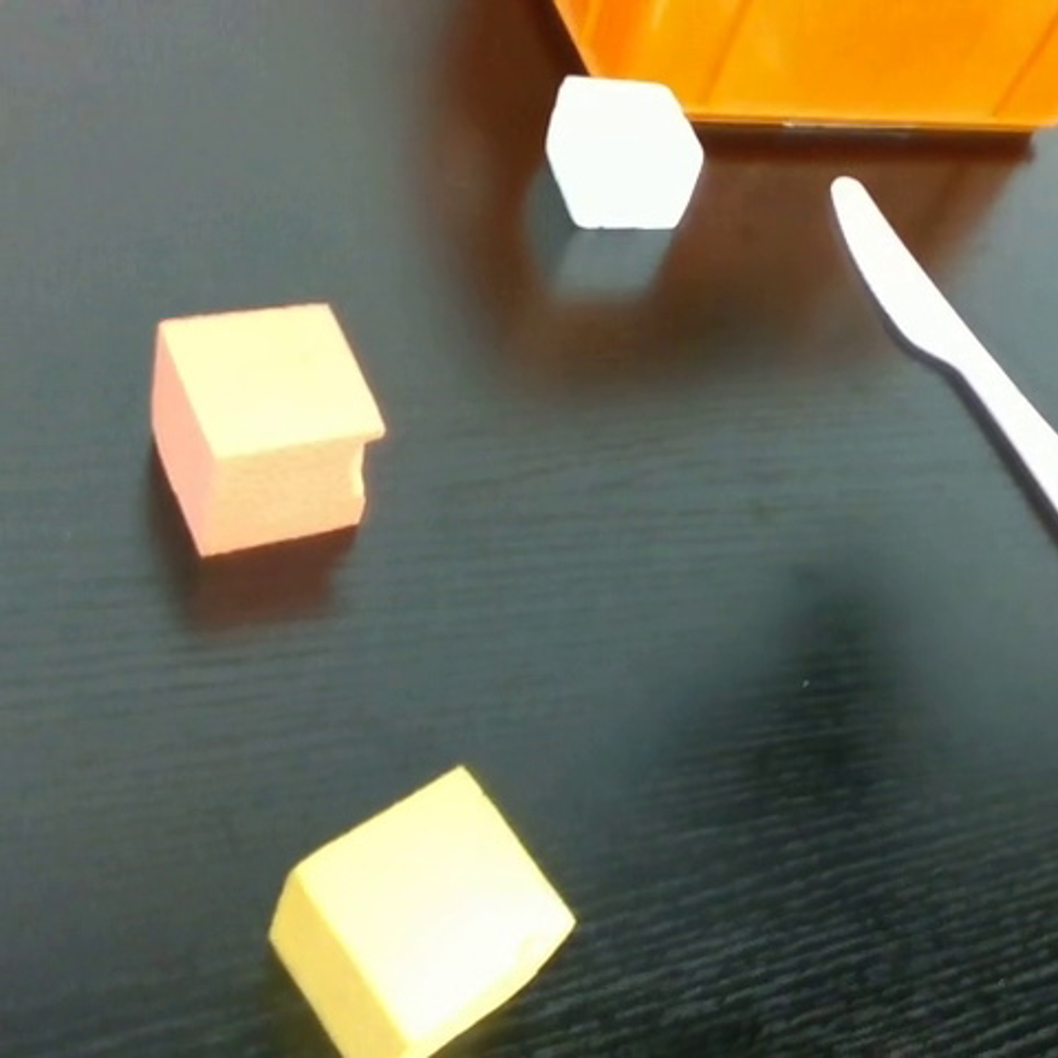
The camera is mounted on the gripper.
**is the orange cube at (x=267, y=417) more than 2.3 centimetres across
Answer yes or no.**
Yes

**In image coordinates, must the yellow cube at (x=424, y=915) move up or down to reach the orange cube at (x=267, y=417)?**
Up

